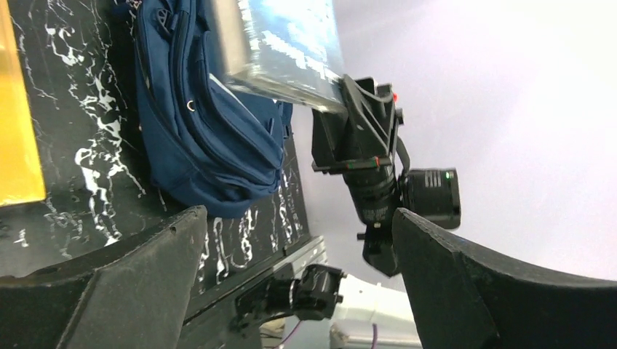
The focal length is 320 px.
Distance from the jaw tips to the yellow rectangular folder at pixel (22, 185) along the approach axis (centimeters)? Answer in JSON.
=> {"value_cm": 9.0}
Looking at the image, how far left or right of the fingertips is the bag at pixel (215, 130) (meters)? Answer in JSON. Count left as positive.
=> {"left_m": 0.113}
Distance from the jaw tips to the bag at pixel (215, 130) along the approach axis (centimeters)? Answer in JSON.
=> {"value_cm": 23.0}
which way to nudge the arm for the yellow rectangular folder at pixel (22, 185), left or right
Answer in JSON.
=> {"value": "left"}
